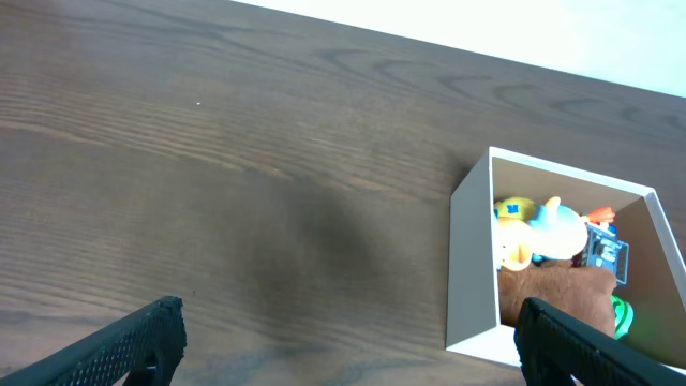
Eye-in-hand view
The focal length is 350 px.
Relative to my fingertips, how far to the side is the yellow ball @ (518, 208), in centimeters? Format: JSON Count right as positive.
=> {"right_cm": 18.6}
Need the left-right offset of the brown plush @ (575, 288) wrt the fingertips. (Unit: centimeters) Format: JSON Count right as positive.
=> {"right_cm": 20.0}
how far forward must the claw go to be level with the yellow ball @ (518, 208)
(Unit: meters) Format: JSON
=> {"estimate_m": 0.258}
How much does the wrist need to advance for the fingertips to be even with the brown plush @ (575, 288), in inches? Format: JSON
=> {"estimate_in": 6.4}
